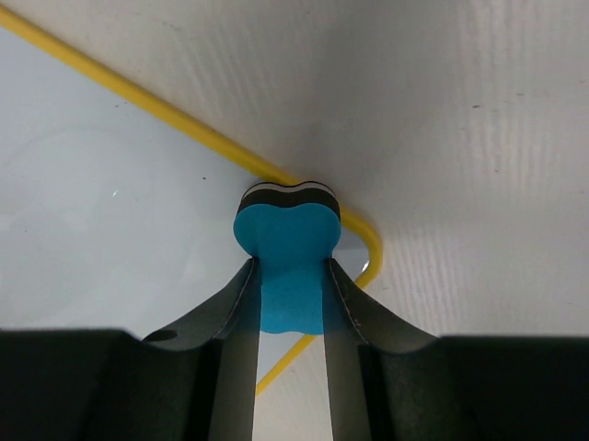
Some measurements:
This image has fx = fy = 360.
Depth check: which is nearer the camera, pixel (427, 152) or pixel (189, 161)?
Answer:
Pixel (427, 152).
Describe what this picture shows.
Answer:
A black two-fingered gripper is closed around a blue and black eraser over the corner of a yellow-edged whiteboard lying on a pale wood-grain surface.
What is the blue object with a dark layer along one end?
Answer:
a whiteboard eraser
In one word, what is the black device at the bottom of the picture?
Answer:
gripper
